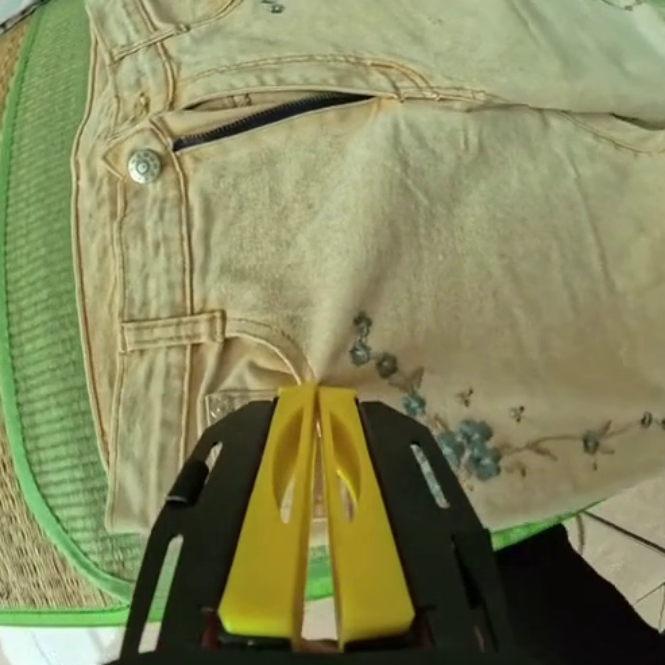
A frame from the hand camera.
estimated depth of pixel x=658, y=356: 31.1 cm.
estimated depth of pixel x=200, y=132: 29.3 cm.
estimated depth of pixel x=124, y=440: 26.8 cm.
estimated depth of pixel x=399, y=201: 30.7 cm.
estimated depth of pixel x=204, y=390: 27.7 cm.
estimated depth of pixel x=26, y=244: 29.4 cm.
